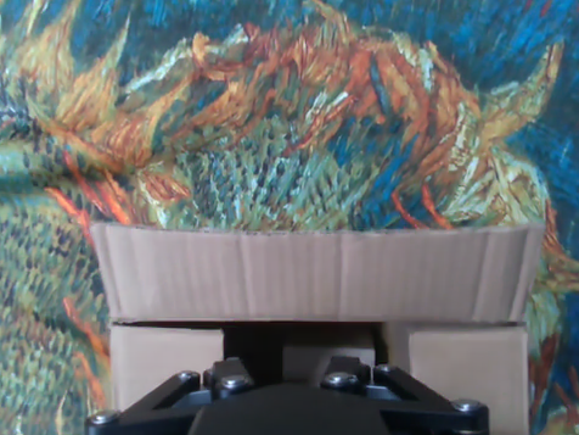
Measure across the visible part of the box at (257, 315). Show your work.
True size ≈ 20.1 cm
Endpoints: (110, 315), (522, 315)
Size in the image = 522 - 110 = 412 px
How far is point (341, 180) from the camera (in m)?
0.389
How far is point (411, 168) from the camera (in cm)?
38.5
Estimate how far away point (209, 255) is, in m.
0.237
